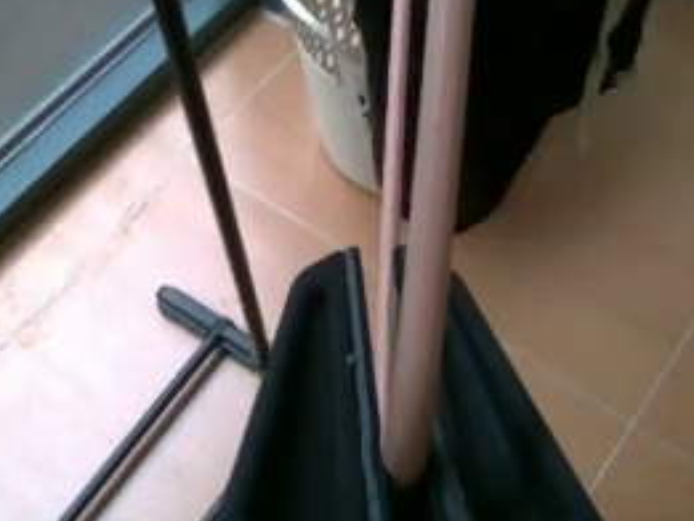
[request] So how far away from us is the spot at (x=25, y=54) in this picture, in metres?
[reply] 1.40m
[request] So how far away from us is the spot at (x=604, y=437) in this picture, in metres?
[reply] 1.22m
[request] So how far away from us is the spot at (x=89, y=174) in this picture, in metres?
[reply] 1.51m
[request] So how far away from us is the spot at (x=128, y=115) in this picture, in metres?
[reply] 1.55m
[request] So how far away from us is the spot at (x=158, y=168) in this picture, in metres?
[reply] 1.51m
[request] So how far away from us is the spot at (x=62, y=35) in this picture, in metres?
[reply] 1.45m
